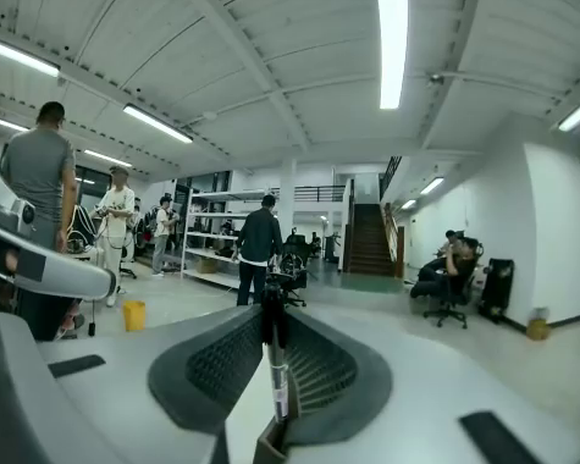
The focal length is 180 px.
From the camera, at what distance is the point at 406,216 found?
479.4 centimetres

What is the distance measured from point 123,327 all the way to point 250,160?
359.6 cm

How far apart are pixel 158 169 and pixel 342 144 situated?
5.137 meters

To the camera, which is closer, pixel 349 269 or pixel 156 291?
pixel 156 291

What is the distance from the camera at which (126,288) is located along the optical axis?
7.633 feet

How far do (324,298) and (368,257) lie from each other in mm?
2002

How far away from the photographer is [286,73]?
1.672 meters

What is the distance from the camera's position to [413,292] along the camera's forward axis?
248.3 centimetres

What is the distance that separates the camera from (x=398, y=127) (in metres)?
2.425

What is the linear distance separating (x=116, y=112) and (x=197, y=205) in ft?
8.285

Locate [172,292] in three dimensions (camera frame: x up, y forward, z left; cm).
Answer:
(-105.0, 269.0, 194.2)

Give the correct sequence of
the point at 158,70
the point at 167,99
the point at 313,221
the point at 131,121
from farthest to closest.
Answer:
1. the point at 313,221
2. the point at 131,121
3. the point at 167,99
4. the point at 158,70

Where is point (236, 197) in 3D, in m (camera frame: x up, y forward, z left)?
(0.690, 3.514, 1.065)

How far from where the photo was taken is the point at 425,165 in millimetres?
3355

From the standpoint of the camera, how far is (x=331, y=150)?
313.7 cm

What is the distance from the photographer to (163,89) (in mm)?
1752

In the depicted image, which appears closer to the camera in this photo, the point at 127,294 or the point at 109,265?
the point at 109,265

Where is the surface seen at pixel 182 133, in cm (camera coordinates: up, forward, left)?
(149.7, 231.2, 163.0)

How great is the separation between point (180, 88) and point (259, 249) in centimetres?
239.7

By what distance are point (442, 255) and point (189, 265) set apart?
5460 millimetres

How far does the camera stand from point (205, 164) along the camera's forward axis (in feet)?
13.633

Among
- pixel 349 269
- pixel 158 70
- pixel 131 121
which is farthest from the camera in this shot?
pixel 349 269

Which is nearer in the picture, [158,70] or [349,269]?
[158,70]
